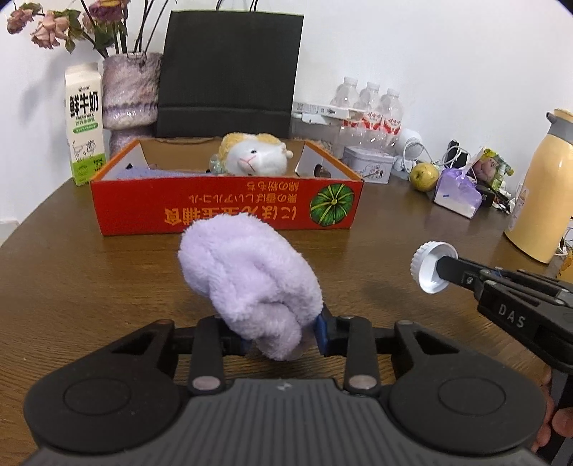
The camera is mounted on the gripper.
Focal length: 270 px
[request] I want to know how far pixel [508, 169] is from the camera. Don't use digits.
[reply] six hundred forty-five millimetres
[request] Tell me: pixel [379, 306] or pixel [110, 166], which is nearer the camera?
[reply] pixel [379, 306]
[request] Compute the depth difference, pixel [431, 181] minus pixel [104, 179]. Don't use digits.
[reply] two hundred sixty-seven millimetres
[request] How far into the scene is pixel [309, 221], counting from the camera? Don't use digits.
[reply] three hundred twenty-eight millimetres
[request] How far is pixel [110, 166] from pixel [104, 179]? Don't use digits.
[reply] thirty-four millimetres
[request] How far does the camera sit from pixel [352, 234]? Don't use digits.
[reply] three hundred forty-two millimetres
